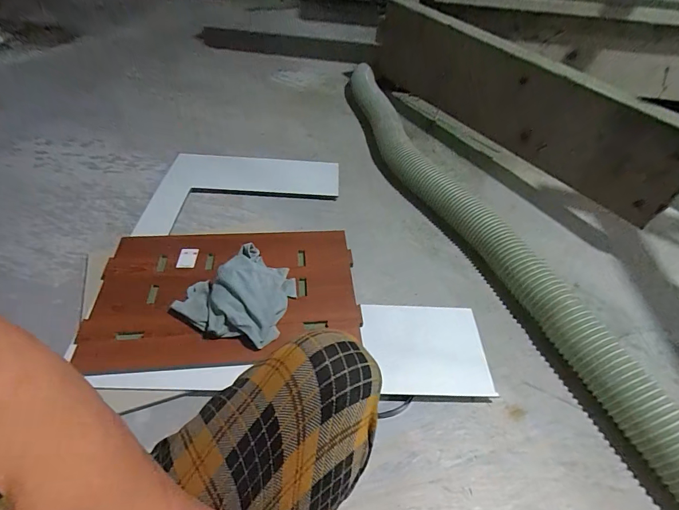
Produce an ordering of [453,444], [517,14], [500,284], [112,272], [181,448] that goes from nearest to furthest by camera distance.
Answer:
[181,448]
[453,444]
[112,272]
[500,284]
[517,14]

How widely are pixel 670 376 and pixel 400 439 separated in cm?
59.3

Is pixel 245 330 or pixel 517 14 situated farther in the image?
pixel 517 14

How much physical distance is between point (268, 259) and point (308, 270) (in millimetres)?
96

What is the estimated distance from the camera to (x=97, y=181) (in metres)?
0.996

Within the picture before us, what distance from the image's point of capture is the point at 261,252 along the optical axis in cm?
85.4

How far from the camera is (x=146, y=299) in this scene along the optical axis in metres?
0.761

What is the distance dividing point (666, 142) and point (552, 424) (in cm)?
64.7

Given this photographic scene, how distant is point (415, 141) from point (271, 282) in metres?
0.776

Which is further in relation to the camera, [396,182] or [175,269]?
[396,182]

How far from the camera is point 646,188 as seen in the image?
2.787ft

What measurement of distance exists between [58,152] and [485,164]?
128.3cm

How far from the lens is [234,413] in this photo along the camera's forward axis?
12.26 inches

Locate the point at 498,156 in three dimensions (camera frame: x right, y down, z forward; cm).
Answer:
(51.9, -32.3, 118.3)

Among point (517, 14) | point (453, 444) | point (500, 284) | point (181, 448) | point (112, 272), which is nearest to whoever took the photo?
point (181, 448)

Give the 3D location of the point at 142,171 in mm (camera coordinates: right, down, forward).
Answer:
(-553, -236, 1019)

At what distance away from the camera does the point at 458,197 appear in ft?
3.561

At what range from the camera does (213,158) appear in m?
1.065

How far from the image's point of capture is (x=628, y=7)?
1110 millimetres

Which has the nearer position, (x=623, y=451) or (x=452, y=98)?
(x=623, y=451)

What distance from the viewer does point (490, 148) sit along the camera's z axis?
3.907ft

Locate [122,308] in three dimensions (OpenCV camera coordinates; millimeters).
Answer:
(-444, 110, 742)

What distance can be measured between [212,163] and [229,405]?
0.896m
